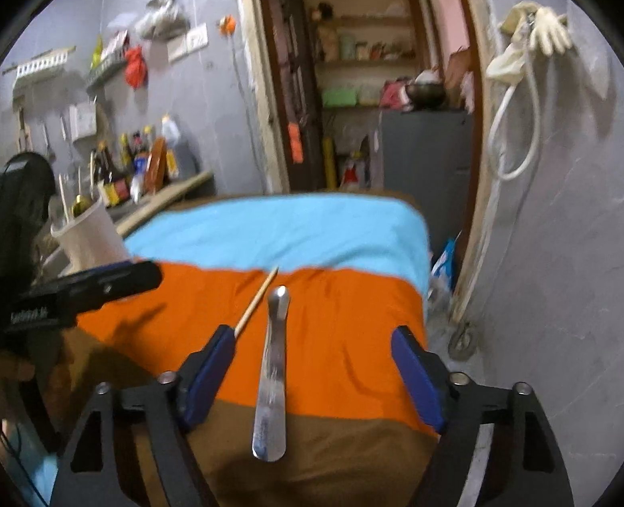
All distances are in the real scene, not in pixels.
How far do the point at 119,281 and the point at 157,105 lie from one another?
3.070 ft

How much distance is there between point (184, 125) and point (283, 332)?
0.850 meters

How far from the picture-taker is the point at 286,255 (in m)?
0.286

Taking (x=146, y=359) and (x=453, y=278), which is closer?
(x=146, y=359)

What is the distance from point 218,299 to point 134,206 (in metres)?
0.666

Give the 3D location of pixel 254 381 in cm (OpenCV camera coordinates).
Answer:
(-4.3, 9.4, 16.1)

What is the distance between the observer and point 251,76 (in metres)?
0.595

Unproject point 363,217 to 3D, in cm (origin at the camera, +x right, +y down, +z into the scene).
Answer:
(6.7, -4.8, 31.6)

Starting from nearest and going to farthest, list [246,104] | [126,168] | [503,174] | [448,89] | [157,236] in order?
[157,236], [503,174], [246,104], [126,168], [448,89]

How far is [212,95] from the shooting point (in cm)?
63.9

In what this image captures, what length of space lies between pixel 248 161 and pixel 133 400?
2.655 feet

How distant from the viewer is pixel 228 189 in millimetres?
833

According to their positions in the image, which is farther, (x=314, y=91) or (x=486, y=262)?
(x=314, y=91)

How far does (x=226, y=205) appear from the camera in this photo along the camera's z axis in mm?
388

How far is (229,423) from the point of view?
12.9 cm

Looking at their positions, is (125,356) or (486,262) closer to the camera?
(125,356)

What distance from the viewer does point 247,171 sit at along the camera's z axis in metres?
0.785

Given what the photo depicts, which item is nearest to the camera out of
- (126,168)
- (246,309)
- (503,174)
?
(246,309)

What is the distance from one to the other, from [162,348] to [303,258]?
179 mm

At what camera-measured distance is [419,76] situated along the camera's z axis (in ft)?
2.850

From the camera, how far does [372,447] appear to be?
0.110 meters

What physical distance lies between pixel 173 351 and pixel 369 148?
4.891ft

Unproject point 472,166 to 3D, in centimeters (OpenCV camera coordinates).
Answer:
(56.9, -31.2, 69.9)
